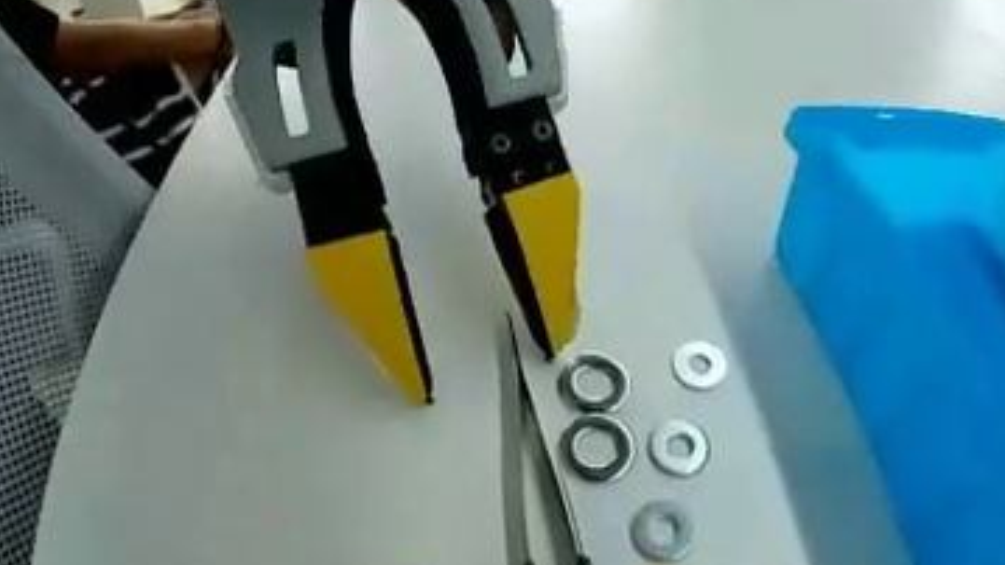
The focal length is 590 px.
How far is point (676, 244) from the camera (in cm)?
19.4
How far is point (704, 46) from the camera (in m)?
0.295
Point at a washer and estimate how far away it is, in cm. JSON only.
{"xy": [606, 429], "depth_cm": 15.2}
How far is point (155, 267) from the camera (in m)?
0.201
